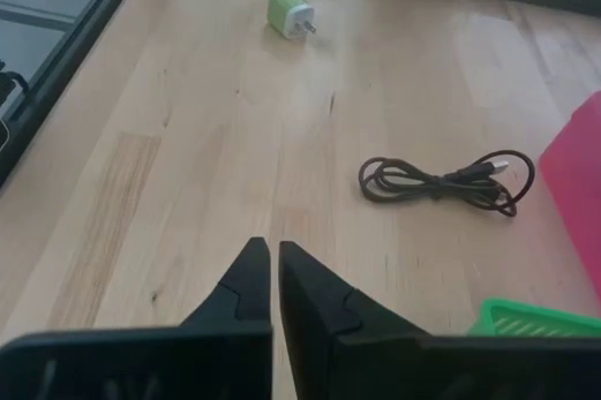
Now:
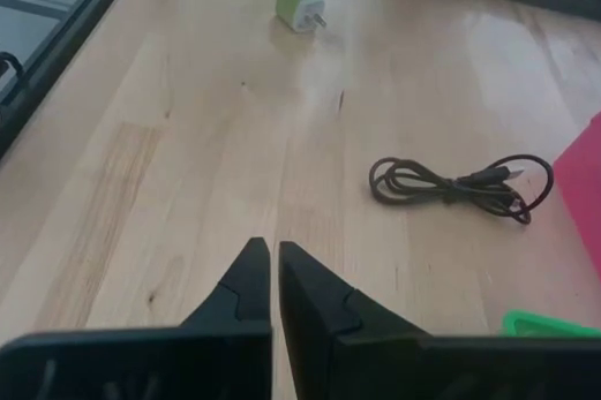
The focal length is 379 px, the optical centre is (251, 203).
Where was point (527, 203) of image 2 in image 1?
[513, 196]
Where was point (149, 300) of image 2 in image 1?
[152, 300]
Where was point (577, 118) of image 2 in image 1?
[564, 111]
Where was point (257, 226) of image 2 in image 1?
[254, 226]
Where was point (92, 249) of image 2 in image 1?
[99, 253]
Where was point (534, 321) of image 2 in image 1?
[510, 307]
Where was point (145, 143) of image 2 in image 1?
[146, 152]
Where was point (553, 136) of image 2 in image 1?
[541, 129]
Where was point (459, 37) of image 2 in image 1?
[448, 36]
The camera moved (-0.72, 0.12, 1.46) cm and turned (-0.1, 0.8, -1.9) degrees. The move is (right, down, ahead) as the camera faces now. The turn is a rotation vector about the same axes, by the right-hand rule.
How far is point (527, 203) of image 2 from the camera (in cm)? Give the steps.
Match in image 1: (513, 196)
Lens distortion: small
Corrected for the turn = (513, 196) rotated by (0.1, -0.8, 1.9) degrees = (505, 204)
Disparity in x = 505 − 527 = -22 px
Pixels from centre = 505 − 251 = 254 px
Depth = (focal length × move right − pixels from centre × move ahead) / disparity = (379 × (-0.72) − 254 × 1.46) / (-22) = (-272.88 − 370.84) / (-22) = -643.72 / (-22) = 29.3 cm
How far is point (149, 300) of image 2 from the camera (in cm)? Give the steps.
Match in image 1: (152, 300)
Lens distortion: small
Corrected for the turn = (152, 300) rotated by (0.1, -0.8, 1.9) degrees = (143, 296)
Disparity in x = 143 − 149 = -6 px, too small to triangulate
Depth ≈ 21.1 cm
